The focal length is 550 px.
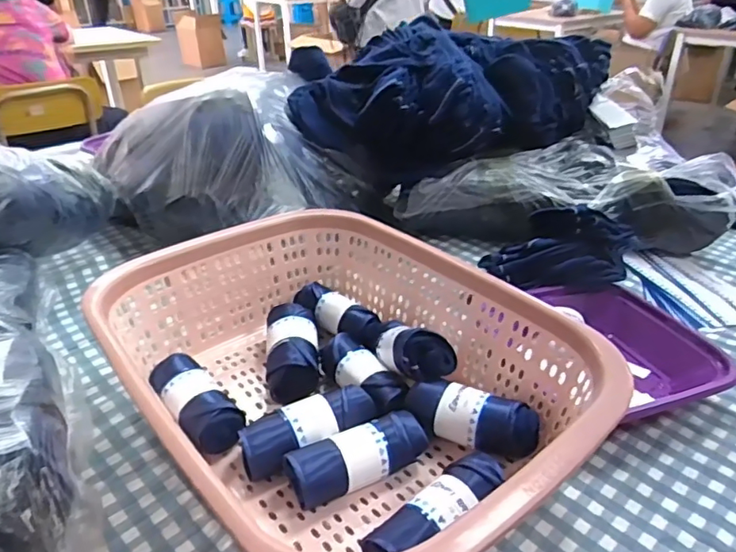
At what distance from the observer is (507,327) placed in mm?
440

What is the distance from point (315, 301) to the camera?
0.548 metres

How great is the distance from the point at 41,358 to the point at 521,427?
36.5 cm

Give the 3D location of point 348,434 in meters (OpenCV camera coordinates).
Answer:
(-0.014, 0.115, 0.403)

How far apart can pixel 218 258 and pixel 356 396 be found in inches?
7.92

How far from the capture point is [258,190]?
623mm

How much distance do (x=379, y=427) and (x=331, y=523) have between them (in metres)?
0.072

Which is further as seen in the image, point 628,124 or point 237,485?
point 628,124

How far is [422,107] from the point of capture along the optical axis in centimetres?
65.7

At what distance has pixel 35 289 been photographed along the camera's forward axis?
539mm

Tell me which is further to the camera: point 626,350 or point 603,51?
point 603,51

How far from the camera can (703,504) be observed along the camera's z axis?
386mm

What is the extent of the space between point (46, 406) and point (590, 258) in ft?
1.630

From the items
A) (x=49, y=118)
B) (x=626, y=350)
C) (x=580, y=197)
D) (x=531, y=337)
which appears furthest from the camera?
(x=49, y=118)

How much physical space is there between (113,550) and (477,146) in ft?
2.012

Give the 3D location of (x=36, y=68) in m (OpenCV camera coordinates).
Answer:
(-1.234, -0.772, 2.111)

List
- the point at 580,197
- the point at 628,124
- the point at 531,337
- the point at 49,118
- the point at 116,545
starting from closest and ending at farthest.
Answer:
1. the point at 116,545
2. the point at 531,337
3. the point at 580,197
4. the point at 628,124
5. the point at 49,118

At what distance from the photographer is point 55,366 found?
1.459 ft

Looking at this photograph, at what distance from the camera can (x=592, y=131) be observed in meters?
0.873

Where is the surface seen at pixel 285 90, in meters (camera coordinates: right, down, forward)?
(-0.106, -0.237, 0.712)

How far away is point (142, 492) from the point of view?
0.408 m

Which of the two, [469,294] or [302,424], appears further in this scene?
[469,294]

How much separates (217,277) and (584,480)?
0.364m
